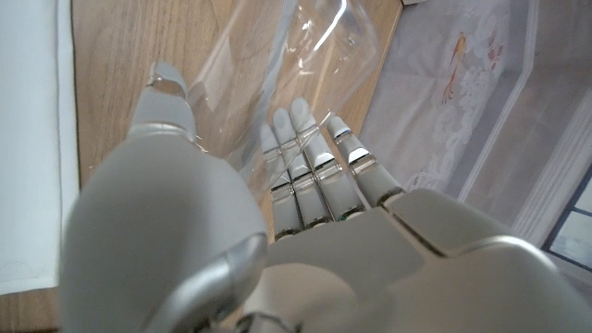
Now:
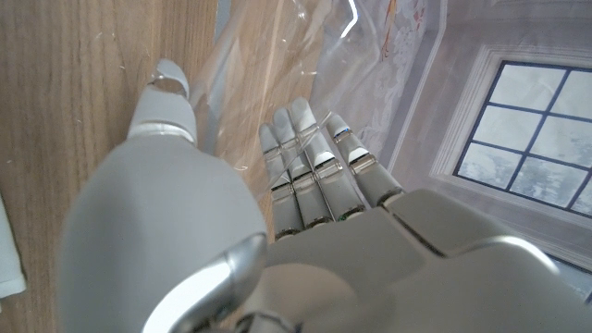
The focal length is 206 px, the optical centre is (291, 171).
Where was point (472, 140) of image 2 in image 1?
[573, 208]
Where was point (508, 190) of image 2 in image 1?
out of view
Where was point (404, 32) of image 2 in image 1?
[475, 72]
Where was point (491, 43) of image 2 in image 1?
out of view
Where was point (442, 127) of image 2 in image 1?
[525, 184]
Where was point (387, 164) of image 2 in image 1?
hidden
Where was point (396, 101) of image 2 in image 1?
[460, 147]
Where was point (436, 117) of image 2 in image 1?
[516, 171]
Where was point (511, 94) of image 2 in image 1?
out of view
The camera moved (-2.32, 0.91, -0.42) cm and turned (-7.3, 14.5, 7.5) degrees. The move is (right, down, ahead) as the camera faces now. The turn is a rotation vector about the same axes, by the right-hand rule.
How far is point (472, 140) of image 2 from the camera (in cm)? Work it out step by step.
Match in image 1: (573, 208)
Lens distortion: small
Corrected for the turn = (573, 208) rotated by (7.3, -14.5, -7.5) degrees = (460, 151)
Disparity in x = 460 − 472 = -12 px
Pixels from centre = 460 − 291 = 169 px
Depth = (focal length × move right − pixels from centre × move ahead) ÷ disparity = (206 × (-2.32) − 169 × (-0.42)) ÷ (-12) = (-477.92 − (-70.98)) ÷ (-12) = -406.94 ÷ (-12) = 33.9 cm
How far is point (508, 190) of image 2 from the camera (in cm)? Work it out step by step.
Match in image 1: out of view, so can't triangulate
Depth ≈ 31.7 cm
